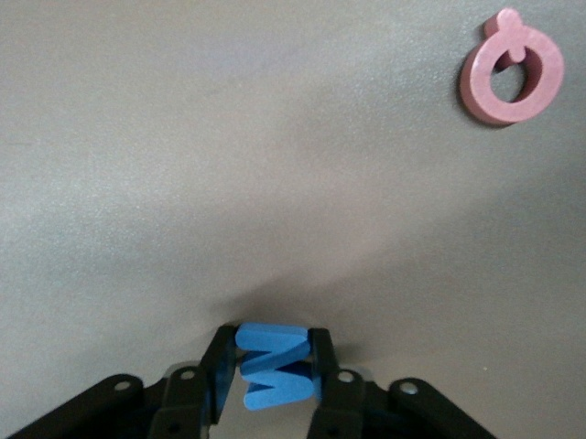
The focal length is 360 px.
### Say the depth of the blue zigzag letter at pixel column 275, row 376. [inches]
5.6

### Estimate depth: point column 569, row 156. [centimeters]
13.7

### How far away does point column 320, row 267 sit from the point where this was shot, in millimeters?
147

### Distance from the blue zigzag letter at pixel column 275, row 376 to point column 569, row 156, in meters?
0.144

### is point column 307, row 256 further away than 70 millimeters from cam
yes

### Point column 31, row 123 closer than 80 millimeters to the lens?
no

